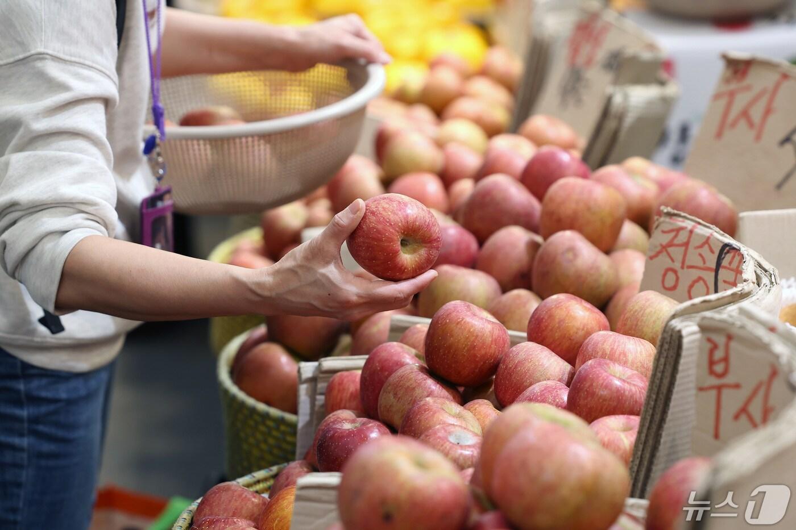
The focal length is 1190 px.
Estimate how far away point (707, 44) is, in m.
1.784
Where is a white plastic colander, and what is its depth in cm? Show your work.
Location: (268, 138)
Endpoints: (168, 168), (383, 87)
Size in pixels = sqrt((383 - 168)^2 + (168 - 87)^2) = 230 px
Real size ≈ 25.2 cm
Depth = focal length * real size / size in pixels = 1190 * 25.2 / 230 = 130.4 cm
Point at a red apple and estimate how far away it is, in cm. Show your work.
Location: (559, 480)
Endpoints: (495, 468), (627, 493)
Size in pixels = sqrt((627 - 495)^2 + (493 - 468)^2) = 134 px
Real size ≈ 8.3 cm
Depth = focal length * real size / size in pixels = 1190 * 8.3 / 134 = 73.7 cm
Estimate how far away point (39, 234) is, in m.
0.910
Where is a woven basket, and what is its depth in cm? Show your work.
Location: (252, 424)
Endpoints: (224, 347), (270, 466)
Size in pixels = sqrt((270 - 224)^2 + (466 - 347)^2) = 128 px
Real size ≈ 14.1 cm
Depth = focal length * real size / size in pixels = 1190 * 14.1 / 128 = 131.1 cm
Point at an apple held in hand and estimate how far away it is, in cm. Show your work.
Location: (396, 238)
Endpoints: (347, 240), (441, 236)
Size in pixels = sqrt((441 - 347)^2 + (240 - 236)^2) = 94 px
Real size ≈ 8.0 cm
Depth = focal length * real size / size in pixels = 1190 * 8.0 / 94 = 101.3 cm
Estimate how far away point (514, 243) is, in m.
1.296
